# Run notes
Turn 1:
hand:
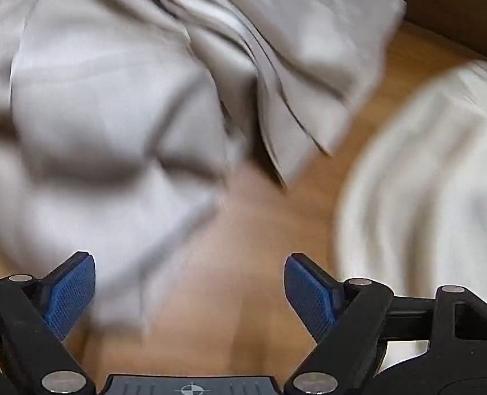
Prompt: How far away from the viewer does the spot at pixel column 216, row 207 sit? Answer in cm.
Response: 22.3

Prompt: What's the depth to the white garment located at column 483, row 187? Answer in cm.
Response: 20.2

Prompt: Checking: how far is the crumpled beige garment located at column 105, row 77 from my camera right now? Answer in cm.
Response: 15.4

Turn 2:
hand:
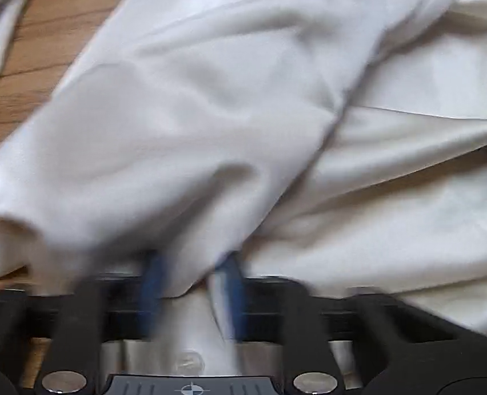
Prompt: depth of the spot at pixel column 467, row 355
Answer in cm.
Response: 6.8

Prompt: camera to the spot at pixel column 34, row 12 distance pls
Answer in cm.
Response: 22.3

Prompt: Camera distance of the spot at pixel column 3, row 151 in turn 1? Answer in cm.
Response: 17.4

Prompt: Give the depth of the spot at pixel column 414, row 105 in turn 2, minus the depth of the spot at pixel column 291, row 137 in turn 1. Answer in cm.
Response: -3.5

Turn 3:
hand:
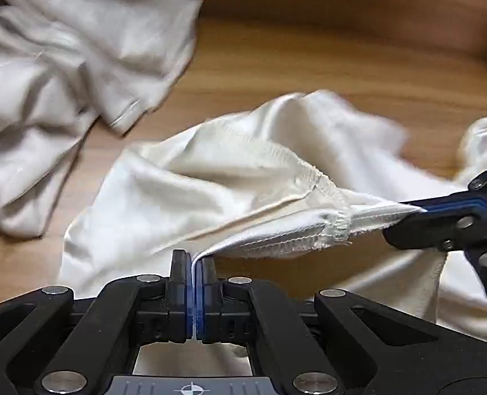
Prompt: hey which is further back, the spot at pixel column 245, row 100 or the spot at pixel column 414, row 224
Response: spot at pixel column 245, row 100

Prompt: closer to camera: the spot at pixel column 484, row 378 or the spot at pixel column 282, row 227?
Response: spot at pixel column 484, row 378

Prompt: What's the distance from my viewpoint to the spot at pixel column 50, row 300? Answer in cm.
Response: 8.8

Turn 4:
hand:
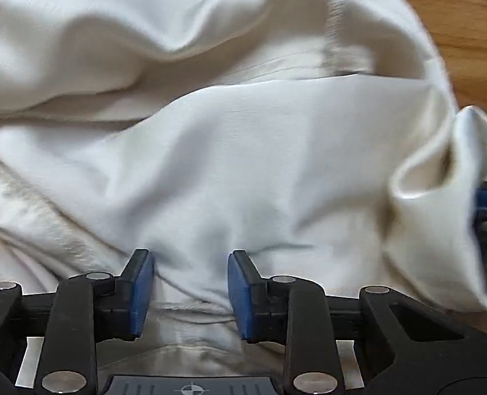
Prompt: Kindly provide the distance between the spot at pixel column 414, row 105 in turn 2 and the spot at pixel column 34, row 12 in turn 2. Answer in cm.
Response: 22.4

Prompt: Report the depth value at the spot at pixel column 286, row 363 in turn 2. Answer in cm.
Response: 6.8

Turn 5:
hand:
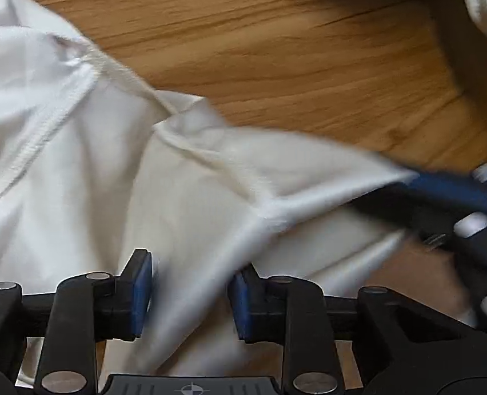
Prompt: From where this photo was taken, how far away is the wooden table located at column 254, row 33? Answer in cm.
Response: 32.3

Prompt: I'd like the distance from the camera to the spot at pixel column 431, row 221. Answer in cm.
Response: 12.7

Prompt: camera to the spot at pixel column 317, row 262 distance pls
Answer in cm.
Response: 13.9

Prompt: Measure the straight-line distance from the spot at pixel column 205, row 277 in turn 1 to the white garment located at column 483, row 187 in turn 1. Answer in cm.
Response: 15.1

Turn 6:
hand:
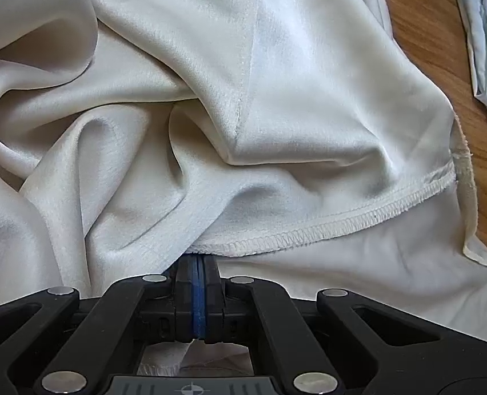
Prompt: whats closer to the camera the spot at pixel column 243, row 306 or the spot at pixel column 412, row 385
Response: spot at pixel column 412, row 385

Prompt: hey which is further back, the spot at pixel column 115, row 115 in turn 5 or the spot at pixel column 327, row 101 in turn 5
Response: spot at pixel column 327, row 101 in turn 5

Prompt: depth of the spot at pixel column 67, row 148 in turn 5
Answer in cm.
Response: 20.7

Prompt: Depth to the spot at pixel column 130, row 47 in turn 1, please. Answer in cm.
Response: 16.0

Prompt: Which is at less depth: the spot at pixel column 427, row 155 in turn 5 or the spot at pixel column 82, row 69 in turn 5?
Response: spot at pixel column 82, row 69 in turn 5

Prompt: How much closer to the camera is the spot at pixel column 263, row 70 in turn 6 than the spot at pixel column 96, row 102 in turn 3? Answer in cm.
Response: 17.2

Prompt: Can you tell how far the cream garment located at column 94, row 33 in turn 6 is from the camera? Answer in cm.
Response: 12.3

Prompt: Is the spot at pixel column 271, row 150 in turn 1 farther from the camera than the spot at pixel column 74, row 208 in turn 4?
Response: Yep.

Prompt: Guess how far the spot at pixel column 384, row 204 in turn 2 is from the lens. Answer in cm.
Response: 17.8

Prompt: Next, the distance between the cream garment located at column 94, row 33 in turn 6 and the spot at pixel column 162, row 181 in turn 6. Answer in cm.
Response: 5.7

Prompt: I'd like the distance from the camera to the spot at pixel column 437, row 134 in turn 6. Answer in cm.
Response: 21.6

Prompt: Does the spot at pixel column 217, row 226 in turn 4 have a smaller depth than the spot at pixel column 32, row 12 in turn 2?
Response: Yep.

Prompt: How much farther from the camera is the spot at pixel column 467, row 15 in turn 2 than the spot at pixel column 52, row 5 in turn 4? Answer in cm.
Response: 8.8

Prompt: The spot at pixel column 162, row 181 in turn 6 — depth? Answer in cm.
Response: 15.0

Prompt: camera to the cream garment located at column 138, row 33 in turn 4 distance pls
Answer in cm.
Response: 12.8

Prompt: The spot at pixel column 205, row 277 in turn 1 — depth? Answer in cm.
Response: 21.0

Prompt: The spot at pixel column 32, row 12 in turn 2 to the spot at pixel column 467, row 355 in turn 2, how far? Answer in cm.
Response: 27.1

